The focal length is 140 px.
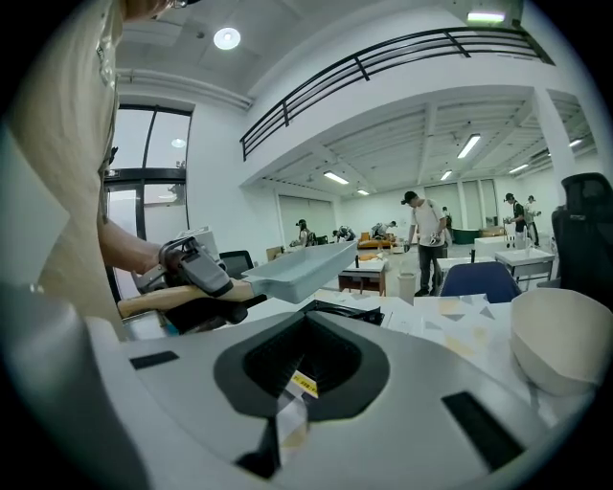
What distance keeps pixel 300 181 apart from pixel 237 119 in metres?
2.465

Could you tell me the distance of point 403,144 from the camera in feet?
7.553

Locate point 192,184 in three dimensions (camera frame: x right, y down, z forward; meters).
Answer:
(-2.285, -1.172, 2.350)

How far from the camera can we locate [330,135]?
1767 millimetres

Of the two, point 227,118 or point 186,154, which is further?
point 227,118

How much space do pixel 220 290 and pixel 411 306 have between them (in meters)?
0.525

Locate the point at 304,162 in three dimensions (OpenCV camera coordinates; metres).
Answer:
(-0.056, -1.756, 2.922)

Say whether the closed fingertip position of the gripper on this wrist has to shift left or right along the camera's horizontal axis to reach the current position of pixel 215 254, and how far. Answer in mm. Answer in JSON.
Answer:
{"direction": "left", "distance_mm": 152}

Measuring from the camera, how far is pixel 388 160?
300.2 cm

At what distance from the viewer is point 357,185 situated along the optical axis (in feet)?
15.477

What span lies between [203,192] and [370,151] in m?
3.595

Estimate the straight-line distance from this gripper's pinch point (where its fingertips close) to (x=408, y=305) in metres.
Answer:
0.475

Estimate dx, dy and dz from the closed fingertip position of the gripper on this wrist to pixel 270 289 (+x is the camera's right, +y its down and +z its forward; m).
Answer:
(-0.043, 0.013, 0.086)

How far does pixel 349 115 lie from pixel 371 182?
360.4 centimetres

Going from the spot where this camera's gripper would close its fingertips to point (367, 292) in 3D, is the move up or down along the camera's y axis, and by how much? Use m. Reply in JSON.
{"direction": "down", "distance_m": 0.617}

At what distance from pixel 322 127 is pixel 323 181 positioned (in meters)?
2.672

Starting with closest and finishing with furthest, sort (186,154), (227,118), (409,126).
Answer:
(409,126)
(186,154)
(227,118)

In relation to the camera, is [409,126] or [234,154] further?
[234,154]

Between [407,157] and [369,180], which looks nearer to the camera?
[407,157]

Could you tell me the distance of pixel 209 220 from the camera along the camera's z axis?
2626 mm

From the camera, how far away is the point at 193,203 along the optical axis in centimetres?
239.5

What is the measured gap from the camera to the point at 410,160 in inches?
114.63

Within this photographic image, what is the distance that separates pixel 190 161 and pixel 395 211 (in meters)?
6.248

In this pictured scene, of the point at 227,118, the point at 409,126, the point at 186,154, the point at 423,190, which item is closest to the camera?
the point at 409,126

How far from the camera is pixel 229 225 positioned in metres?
2.929

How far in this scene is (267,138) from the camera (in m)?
2.488

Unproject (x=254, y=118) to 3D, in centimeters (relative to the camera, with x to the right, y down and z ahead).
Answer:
(-126.3, -300.2, 273.5)
